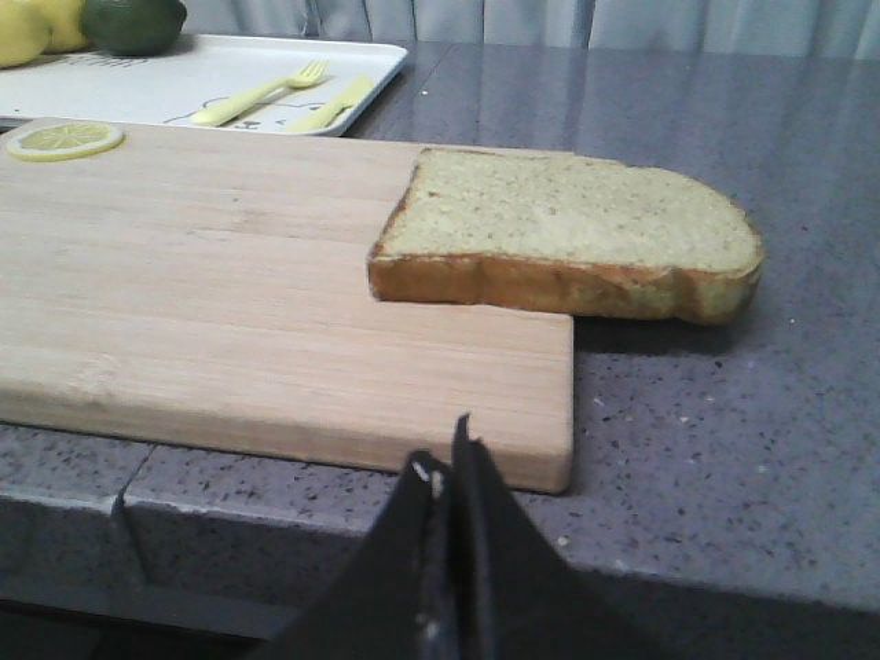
The planar move that aligns the end effector with the bread is 4.1 centimetres to the right and 1.0 centimetres up.
Aligning the claw with the lemon at (65, 140) in the gripper frame takes 20.9 centimetres to the left and 2.8 centimetres up.
The left/right displacement of the wooden cutting board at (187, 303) relative to the tool tip is 9.2 centimetres to the left.
For the fingertips to be even with the lemon at (65, 140), the arm must advance 28.7 centimetres.
The range from the camera to the bread is 25.5 centimetres.
